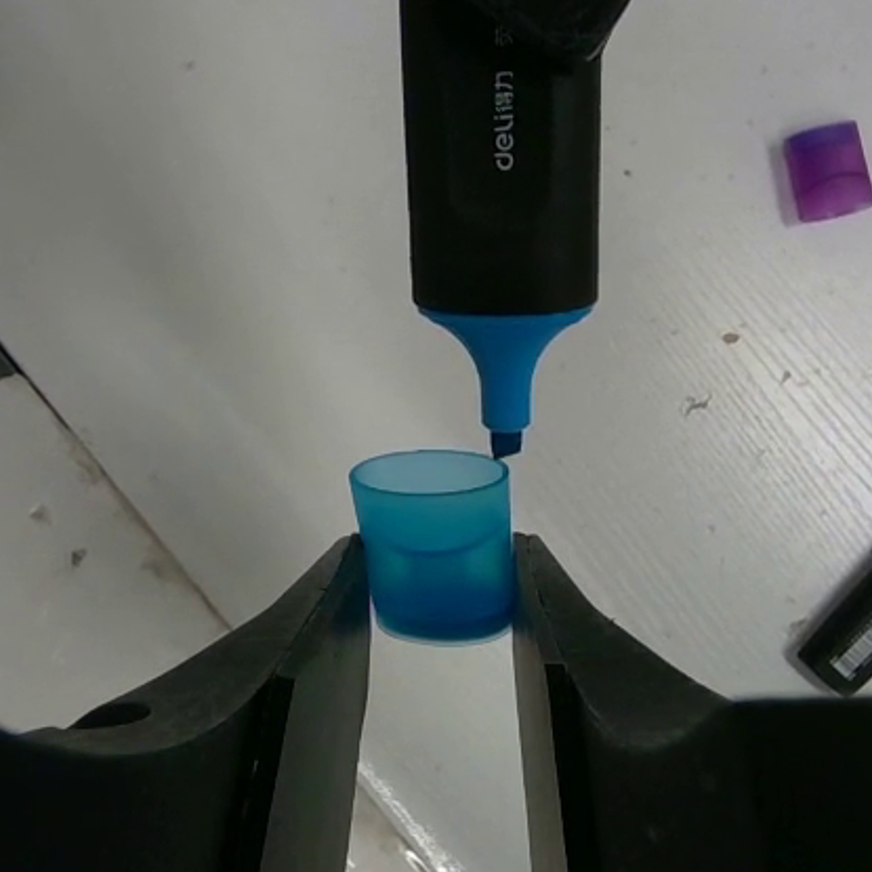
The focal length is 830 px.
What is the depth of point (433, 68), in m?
0.104
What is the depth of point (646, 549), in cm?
30.0
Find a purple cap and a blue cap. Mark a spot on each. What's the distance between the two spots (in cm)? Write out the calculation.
Purple cap: at (826, 156), depth ≈ 28.7 cm
Blue cap: at (433, 509), depth ≈ 13.2 cm
Gap in the image plane ≈ 17.0 cm
Depth gap = 28.7 - 13.2 = 15.5 cm
Distance = √(gap in the image plane² + depth gap²) = √(17.0² + 15.5²) = 23.0 cm
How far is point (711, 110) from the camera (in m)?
0.300
